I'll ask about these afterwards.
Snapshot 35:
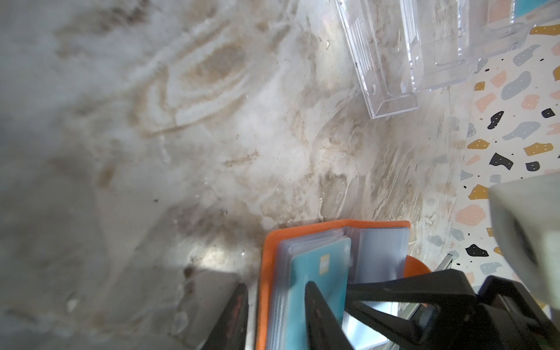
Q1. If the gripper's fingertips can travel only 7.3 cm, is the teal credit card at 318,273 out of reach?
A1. No

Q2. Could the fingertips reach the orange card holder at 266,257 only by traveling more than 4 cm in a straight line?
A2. No

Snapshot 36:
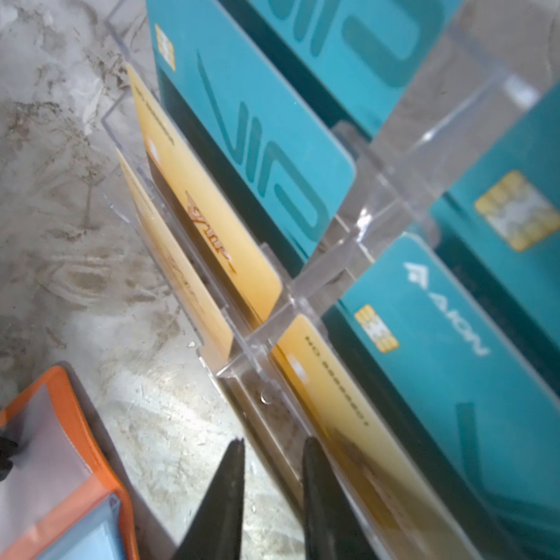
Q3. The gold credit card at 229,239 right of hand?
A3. No

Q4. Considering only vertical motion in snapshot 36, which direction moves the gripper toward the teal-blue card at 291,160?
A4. Up

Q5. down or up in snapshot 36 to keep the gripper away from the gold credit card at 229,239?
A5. Down

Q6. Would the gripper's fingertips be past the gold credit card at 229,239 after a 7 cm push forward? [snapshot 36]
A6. Yes

